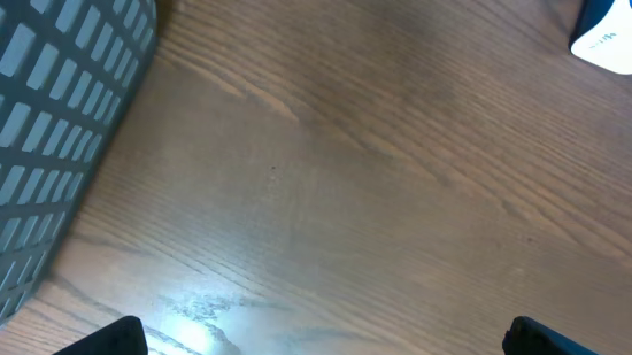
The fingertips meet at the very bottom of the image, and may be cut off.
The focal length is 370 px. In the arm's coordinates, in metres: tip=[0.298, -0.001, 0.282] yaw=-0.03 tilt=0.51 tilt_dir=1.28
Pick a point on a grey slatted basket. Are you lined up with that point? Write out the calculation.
Grey slatted basket: pixel (52, 56)
Where the gripper would land: (279, 249)
Offset right in the image ≈ -0.138 m
Offset up in the image ≈ 0.124 m
Image right, in the arm's axes = (cos(yaw), sin(yaw)) = (cos(-0.03), sin(-0.03)) = (1.000, -0.030)
Image up, in the arm's axes = (-sin(yaw), cos(yaw)) = (0.030, 1.000)
Move = offset right × image right + offset up × image up = -0.138 × (1.000, -0.030) + 0.124 × (0.030, 1.000) = (-0.134, 0.128) m
Goal = tip + move = (0.298, -0.001) + (-0.134, 0.128) = (0.164, 0.127) m
Distance to move = √((-0.134)² + 0.128²) = 0.185 m
Lined up (within 0.02 m)? 0.185 ≥ 0.02, so no
